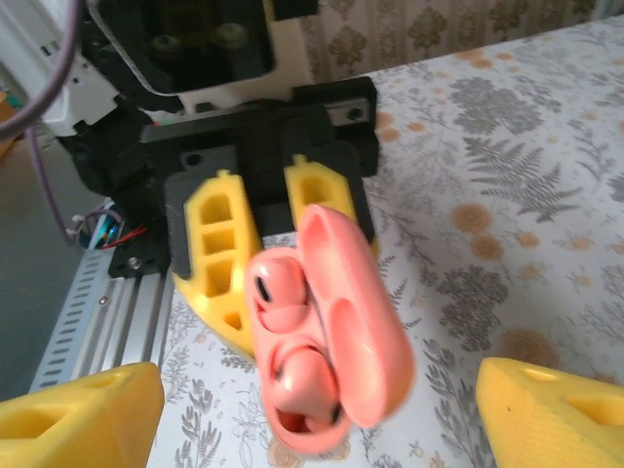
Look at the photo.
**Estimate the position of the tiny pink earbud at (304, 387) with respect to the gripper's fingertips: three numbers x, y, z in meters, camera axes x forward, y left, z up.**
(-0.005, 0.004, 0.000)

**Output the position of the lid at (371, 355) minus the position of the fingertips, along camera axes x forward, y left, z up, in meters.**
(-0.012, -0.011, 0.010)

